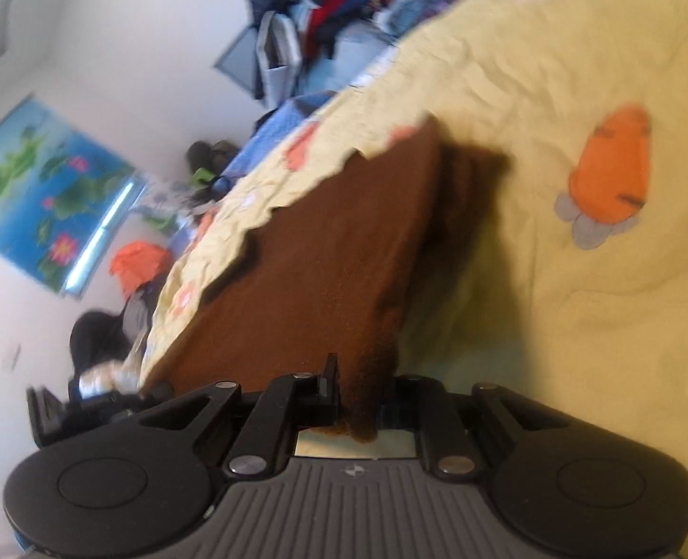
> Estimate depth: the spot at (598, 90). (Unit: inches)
approximately 6.4 inches
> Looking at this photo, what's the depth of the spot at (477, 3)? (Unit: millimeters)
approximately 375 millimeters
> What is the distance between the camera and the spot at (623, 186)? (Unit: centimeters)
approximately 13.1 centimeters
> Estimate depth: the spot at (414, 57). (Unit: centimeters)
approximately 42.9 centimeters
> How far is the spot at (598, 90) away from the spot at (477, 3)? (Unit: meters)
approximately 0.352 meters
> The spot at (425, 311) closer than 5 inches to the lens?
nope
